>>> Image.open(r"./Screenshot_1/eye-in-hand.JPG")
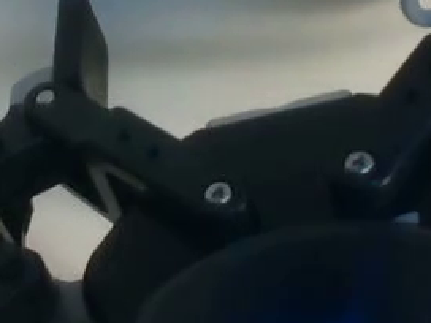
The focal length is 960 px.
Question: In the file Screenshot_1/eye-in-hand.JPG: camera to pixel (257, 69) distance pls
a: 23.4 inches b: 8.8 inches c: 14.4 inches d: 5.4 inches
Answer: a

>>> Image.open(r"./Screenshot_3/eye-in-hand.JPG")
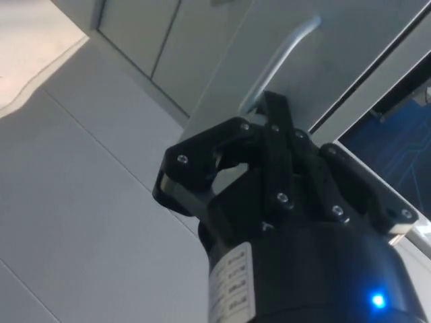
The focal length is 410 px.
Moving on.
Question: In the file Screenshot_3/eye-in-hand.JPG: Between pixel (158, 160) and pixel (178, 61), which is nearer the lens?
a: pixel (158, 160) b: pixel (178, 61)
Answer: b

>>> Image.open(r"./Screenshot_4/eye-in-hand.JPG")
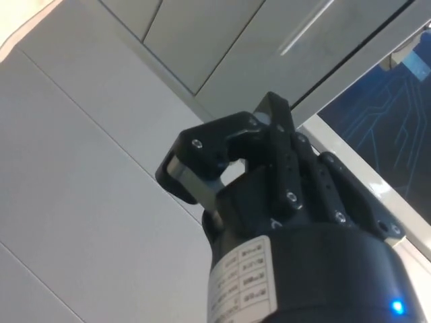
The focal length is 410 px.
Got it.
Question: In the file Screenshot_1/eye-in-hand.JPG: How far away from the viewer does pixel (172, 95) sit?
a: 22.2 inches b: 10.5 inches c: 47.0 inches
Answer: a

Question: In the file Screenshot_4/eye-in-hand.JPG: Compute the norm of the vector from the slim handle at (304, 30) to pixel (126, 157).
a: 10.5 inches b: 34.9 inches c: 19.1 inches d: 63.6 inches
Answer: b

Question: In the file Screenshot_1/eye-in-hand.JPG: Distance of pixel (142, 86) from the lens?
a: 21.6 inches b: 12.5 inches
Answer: a

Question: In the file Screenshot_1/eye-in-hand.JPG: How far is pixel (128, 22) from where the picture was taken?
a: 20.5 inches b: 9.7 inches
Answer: a

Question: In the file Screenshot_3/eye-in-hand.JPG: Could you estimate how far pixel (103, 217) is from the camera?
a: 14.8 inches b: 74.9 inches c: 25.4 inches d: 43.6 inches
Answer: d

